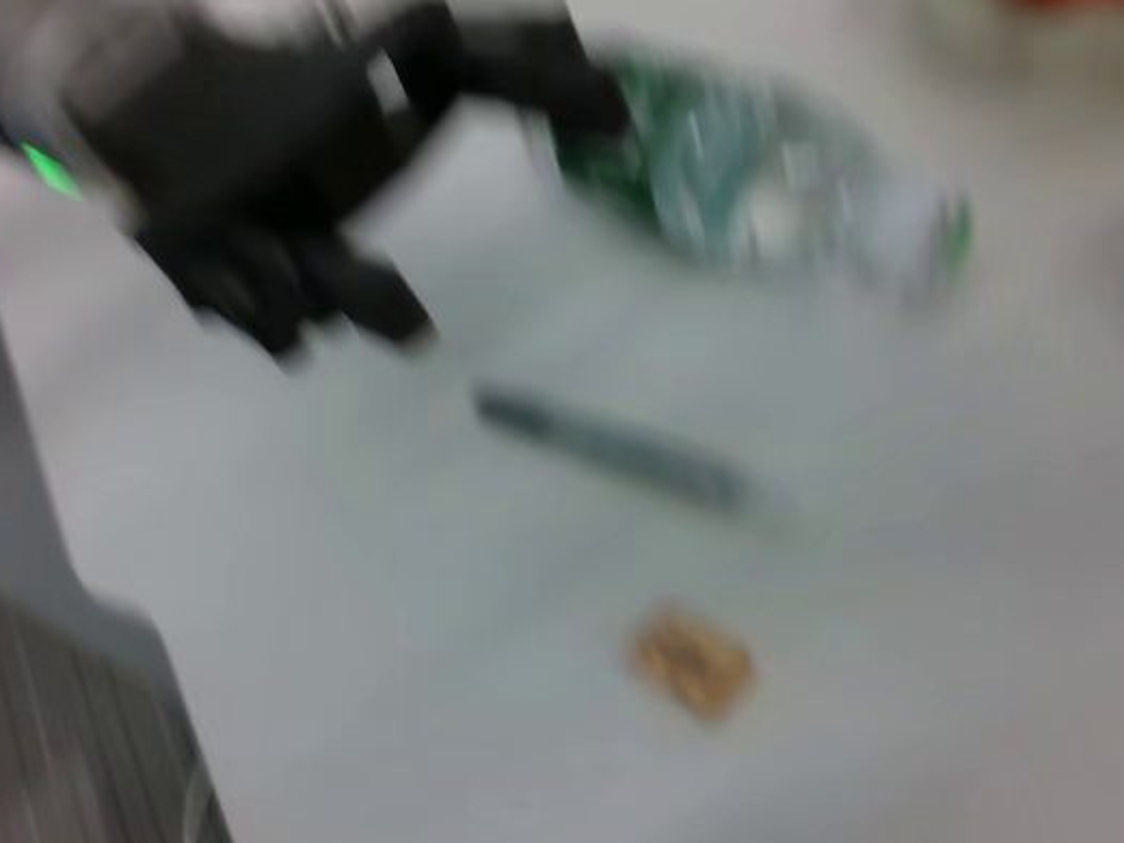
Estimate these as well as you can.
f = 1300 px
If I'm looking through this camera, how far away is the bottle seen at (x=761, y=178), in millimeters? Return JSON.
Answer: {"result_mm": 389}
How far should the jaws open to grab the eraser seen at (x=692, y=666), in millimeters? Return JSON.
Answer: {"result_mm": 23}
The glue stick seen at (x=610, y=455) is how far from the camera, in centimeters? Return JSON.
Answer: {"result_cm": 41.5}
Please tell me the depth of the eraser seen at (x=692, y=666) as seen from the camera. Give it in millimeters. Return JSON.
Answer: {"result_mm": 351}
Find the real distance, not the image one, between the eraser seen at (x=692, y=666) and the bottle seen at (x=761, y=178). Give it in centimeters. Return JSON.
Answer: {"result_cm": 14.7}
